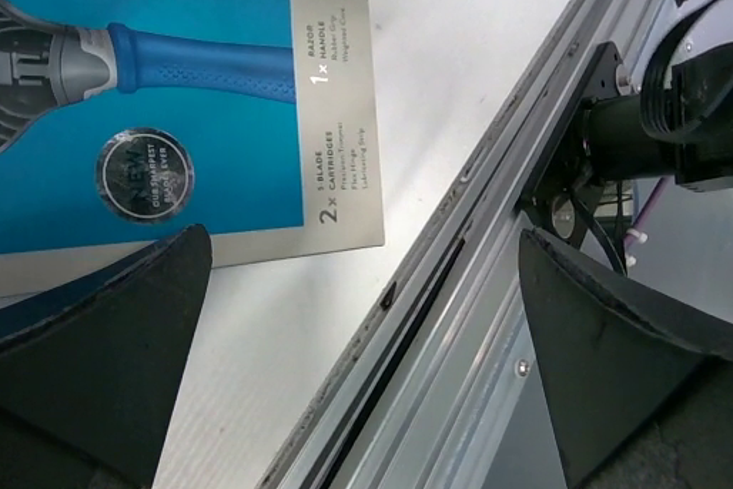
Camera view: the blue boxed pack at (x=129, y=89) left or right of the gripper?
Left.

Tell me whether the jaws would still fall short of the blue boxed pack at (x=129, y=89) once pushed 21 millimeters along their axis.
Yes.

